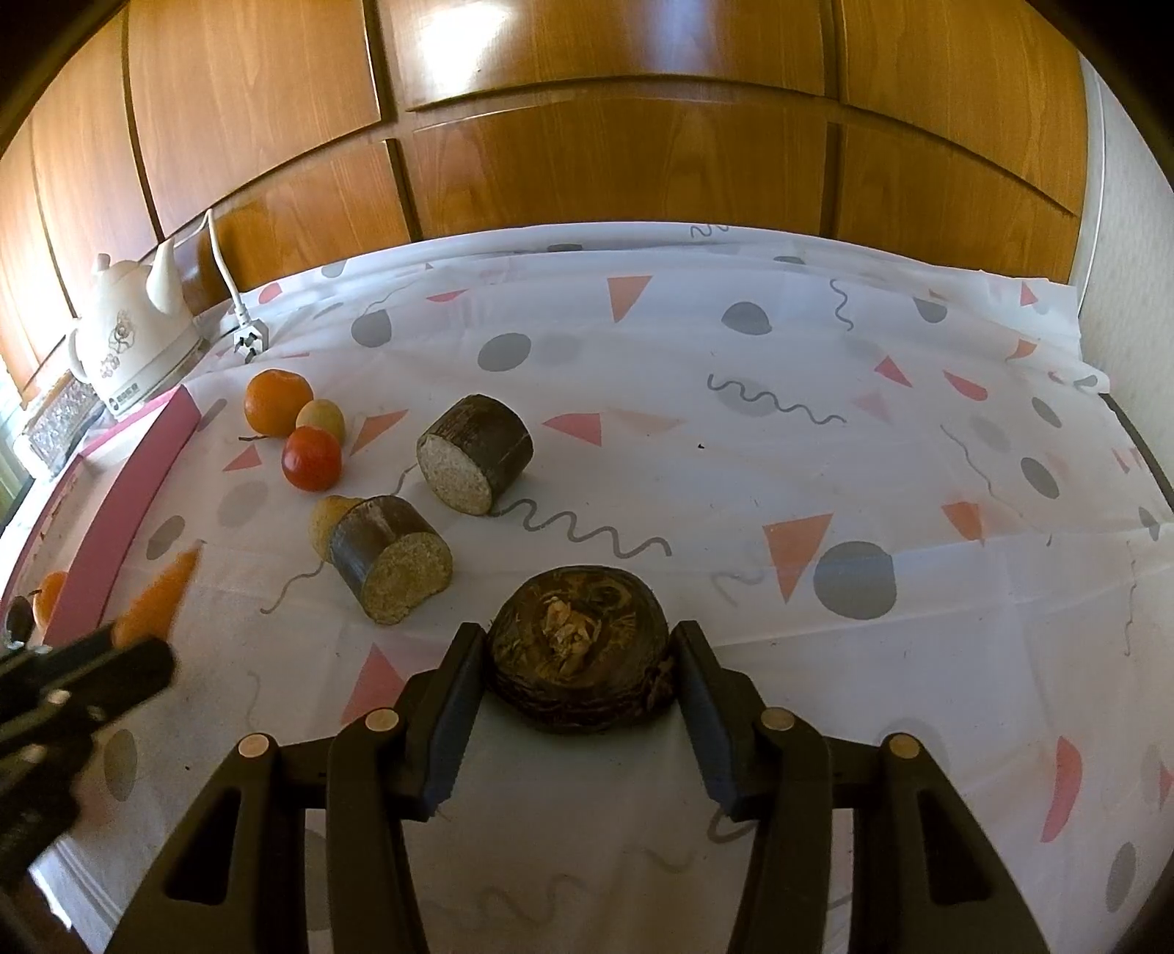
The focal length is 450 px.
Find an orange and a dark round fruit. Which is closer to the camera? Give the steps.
Orange: pixel (275, 395), depth ≈ 18.9 cm
Dark round fruit: pixel (580, 657), depth ≈ 9.7 cm
Depths: 9.7 < 18.9
Closer to the camera: dark round fruit
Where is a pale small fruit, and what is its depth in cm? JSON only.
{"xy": [323, 415], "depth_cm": 18.5}
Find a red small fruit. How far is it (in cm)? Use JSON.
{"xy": [312, 459], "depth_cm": 16.3}
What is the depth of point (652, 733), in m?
0.102
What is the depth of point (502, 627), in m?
0.108
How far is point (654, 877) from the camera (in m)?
0.077
